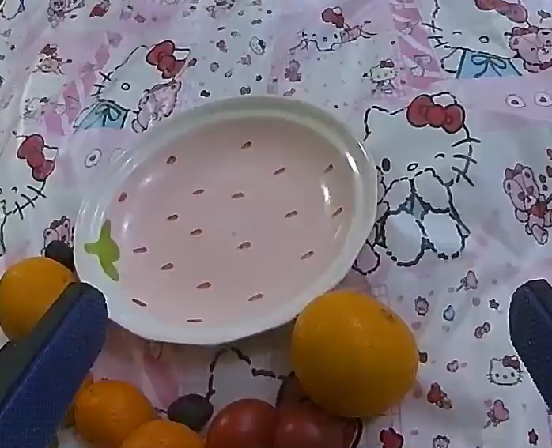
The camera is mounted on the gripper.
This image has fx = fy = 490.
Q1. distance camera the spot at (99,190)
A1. 33.5cm

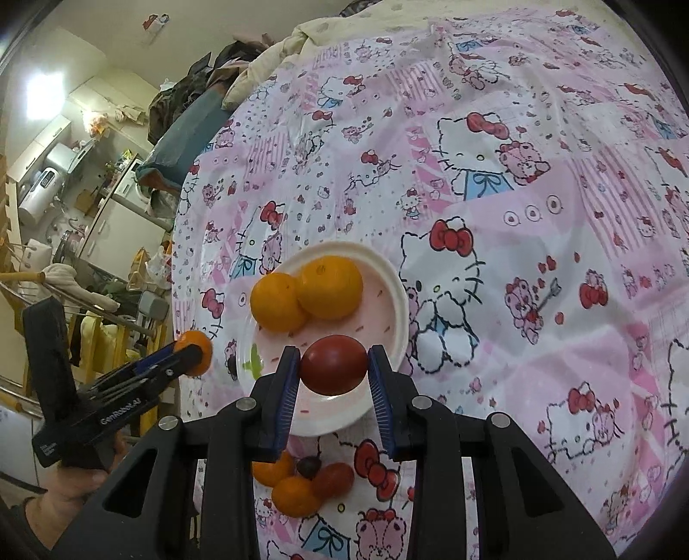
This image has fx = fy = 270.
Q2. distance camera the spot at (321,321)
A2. 27.7cm

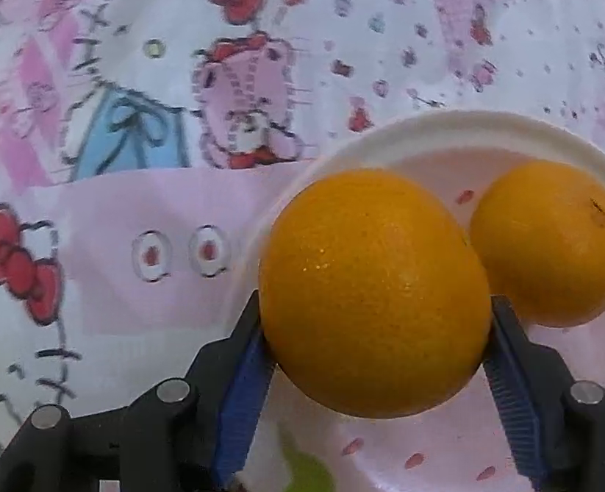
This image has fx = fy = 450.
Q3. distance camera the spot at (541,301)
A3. 13.8cm

